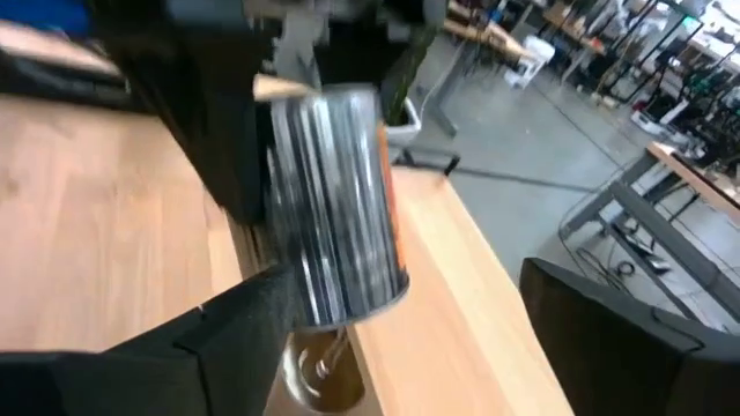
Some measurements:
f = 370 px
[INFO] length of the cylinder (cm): 9
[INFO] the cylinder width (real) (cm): 5
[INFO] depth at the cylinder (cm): 14
